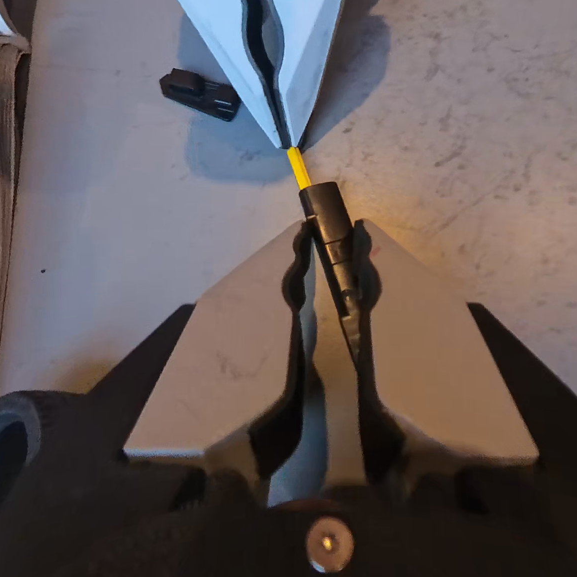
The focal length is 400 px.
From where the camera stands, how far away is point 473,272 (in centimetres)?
14.0

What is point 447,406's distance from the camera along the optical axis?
0.070m

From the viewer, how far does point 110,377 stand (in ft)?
0.270

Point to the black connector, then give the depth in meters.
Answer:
[327,215], 0.147 meters

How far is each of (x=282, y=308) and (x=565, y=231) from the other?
0.115m

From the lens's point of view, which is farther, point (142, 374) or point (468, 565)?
point (142, 374)

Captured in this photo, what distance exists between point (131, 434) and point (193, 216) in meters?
0.107

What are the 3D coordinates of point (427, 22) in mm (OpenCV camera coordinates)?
(61, -115, 161)

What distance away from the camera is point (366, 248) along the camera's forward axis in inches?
4.55

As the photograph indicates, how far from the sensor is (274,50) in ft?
0.570

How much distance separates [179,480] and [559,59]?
19.5cm

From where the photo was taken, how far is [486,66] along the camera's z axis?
0.501 ft

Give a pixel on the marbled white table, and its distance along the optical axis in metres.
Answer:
[529,106], 0.147 metres

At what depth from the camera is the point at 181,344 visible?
8.8 cm

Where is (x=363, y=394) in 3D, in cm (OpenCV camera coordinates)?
(1.5, 1.9, 7.5)

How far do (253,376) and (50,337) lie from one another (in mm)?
119

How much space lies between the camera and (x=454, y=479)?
0.062 metres
